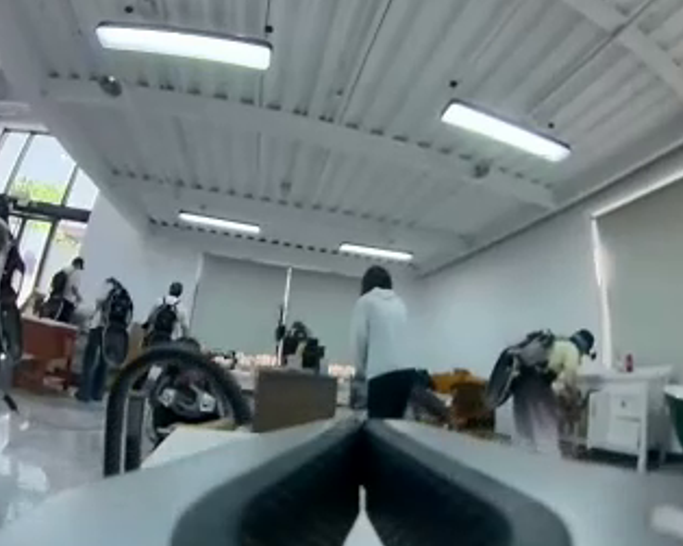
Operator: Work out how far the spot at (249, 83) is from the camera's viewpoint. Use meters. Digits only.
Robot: 2.595
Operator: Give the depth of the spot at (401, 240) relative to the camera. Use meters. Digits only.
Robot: 5.171
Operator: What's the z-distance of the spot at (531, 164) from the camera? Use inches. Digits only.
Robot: 129.3
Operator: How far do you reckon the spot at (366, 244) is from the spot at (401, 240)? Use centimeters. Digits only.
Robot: 58.2
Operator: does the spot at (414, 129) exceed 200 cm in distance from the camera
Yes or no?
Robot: Yes
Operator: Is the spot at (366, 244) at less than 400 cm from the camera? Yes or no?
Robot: No
